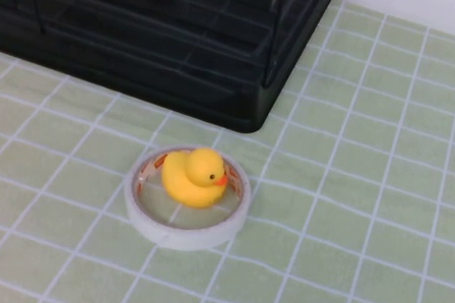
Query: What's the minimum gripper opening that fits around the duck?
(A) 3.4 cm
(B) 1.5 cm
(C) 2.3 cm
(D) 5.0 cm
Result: (D) 5.0 cm
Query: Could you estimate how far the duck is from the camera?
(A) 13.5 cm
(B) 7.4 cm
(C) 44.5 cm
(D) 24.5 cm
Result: (C) 44.5 cm
